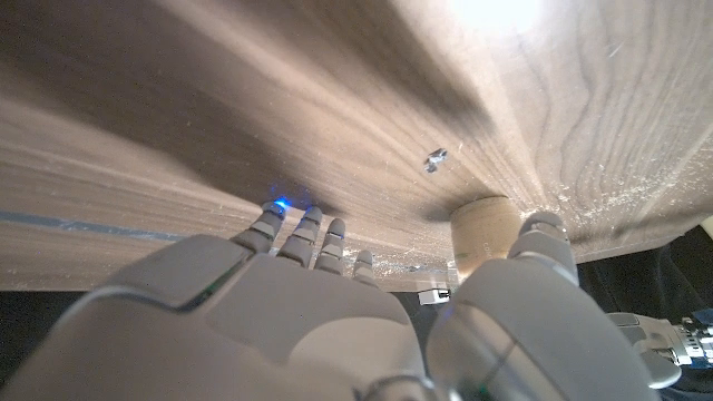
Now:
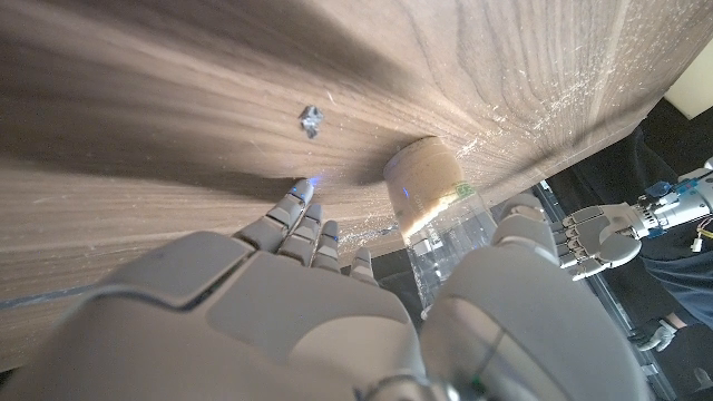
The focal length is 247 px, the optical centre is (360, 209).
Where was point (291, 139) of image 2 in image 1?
[411, 168]
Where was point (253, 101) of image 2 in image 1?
[412, 135]
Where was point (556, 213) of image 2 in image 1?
hidden
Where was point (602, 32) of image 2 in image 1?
[677, 153]
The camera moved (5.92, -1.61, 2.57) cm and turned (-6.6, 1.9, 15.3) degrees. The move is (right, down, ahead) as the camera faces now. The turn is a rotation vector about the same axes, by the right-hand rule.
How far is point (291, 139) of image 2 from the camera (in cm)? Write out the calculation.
Same point in image 1: (411, 168)
Lens distortion: small
Corrected for the turn = (411, 168) rotated by (6.6, -1.9, -15.3) degrees = (387, 127)
Parallax in x = 387 - 291 = 96 px
Pixels from centre = 387 - 360 = 27 px
Depth = (focal length * move right - pixels from centre * move ahead) / parallax = (247 * 5.92 - 27 * 2.57) / 96 = (1462.24 - 69.39) / 96 = 1392.85 / 96 = 14.5 cm
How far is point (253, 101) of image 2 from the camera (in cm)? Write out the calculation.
Same point in image 1: (412, 135)
Lens distortion: small, but non-square pixels can throw off triangulation
Depth by eye ≈ 11.0 cm
